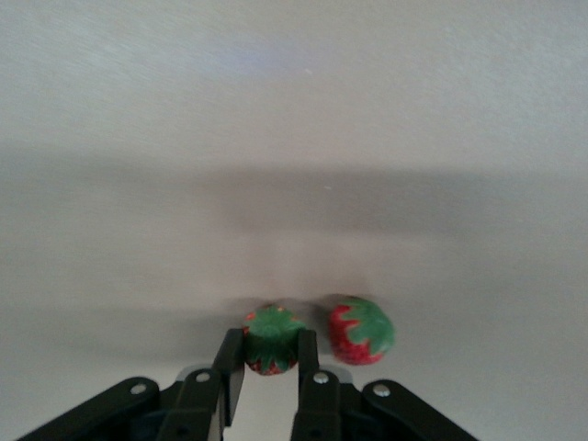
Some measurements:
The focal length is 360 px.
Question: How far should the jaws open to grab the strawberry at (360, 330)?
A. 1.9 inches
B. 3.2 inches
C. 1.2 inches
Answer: C.

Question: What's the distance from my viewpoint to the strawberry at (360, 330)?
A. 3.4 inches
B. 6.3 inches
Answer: B.

